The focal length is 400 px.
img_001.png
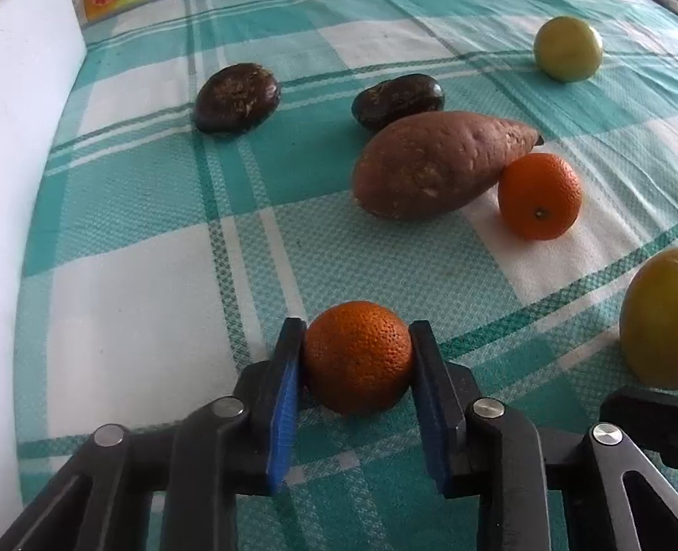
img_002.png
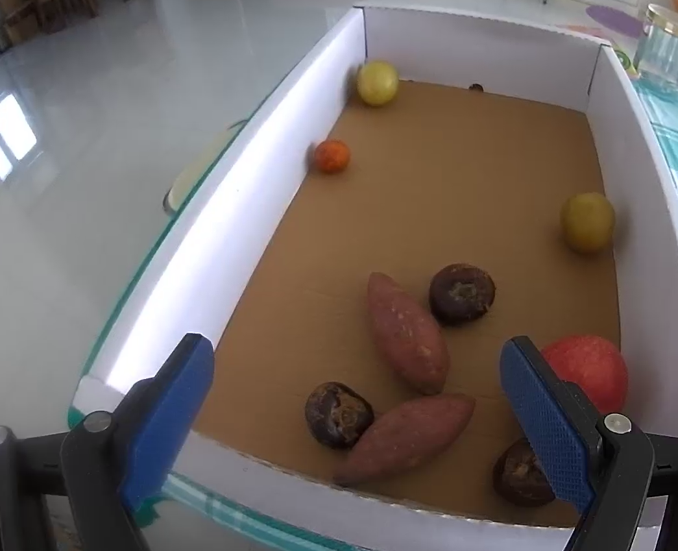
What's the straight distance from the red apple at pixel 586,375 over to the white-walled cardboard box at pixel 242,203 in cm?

23.9

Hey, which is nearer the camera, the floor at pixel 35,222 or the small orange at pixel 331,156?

small orange

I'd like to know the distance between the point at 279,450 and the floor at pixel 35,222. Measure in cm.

161.8

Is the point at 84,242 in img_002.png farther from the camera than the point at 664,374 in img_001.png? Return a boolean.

True

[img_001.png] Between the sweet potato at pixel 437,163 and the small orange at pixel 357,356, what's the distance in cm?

7.1

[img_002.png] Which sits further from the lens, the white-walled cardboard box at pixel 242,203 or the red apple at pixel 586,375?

white-walled cardboard box

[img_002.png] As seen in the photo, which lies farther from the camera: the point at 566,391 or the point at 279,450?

point at 279,450

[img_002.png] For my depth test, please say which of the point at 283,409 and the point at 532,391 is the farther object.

point at 283,409

